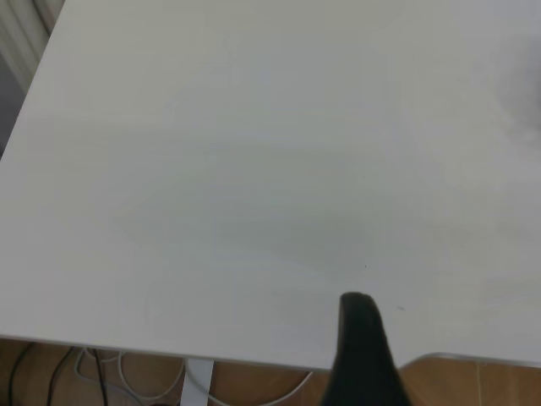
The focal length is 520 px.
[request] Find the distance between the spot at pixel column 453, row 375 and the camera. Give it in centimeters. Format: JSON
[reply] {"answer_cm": 113.0}
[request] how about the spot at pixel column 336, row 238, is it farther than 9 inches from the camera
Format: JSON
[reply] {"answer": true}
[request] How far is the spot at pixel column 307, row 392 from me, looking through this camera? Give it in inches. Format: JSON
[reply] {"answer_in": 3.4}
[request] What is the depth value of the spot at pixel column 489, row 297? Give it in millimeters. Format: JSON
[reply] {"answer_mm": 481}
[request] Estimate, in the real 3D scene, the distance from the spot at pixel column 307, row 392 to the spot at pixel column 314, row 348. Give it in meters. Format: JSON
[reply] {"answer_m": 0.014}
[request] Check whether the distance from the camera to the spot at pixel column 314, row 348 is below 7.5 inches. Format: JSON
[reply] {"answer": true}
